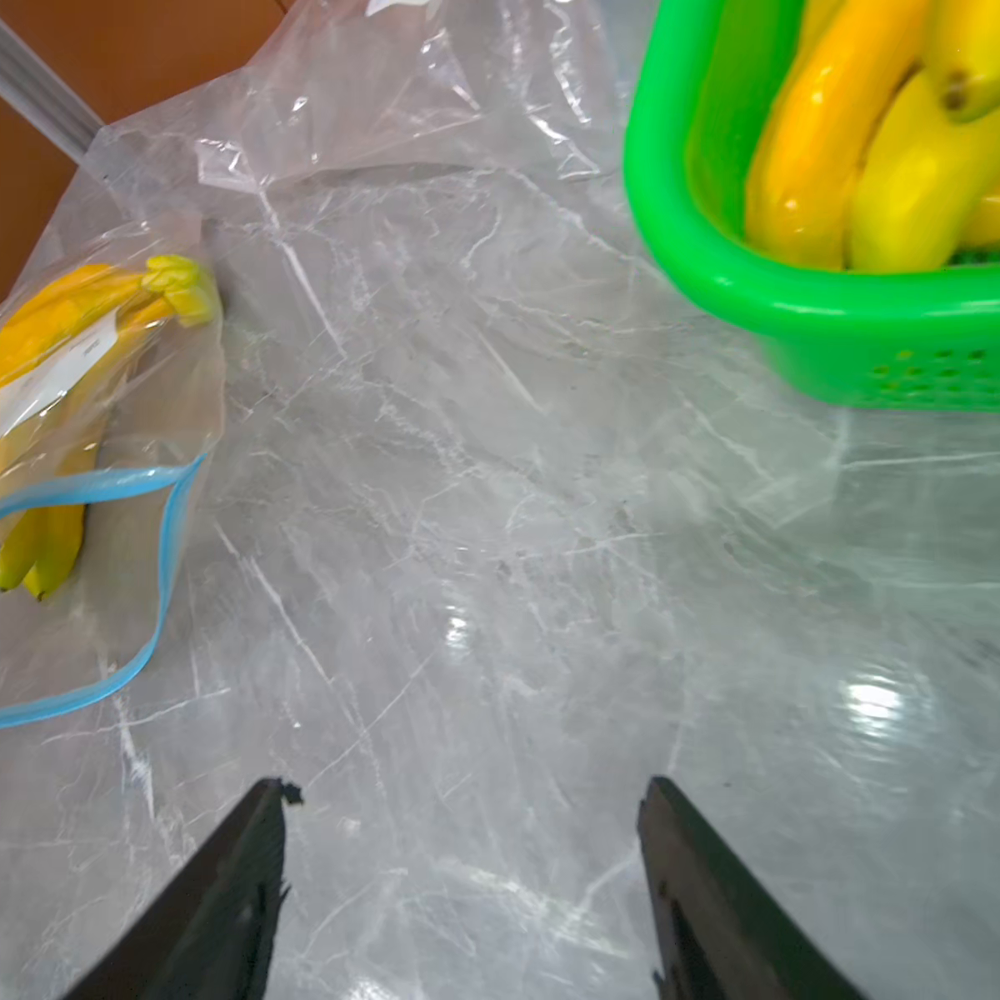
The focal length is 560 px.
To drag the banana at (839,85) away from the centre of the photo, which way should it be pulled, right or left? Right
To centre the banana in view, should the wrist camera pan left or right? Right
